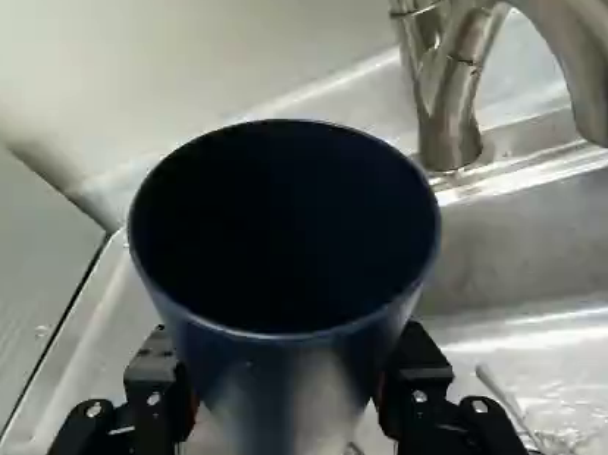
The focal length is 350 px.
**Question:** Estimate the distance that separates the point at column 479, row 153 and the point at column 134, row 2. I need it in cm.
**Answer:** ~37.6 cm

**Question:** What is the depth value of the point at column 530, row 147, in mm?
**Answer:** The depth is 333 mm.

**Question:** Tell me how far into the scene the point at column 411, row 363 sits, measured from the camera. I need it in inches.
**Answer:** 5.0 in from the camera.

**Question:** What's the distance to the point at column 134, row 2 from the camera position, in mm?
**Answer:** Approximately 364 mm.

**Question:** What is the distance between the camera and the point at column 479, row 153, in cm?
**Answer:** The camera is 33.7 cm from the point at column 479, row 153.

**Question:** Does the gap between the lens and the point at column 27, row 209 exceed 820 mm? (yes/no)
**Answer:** no

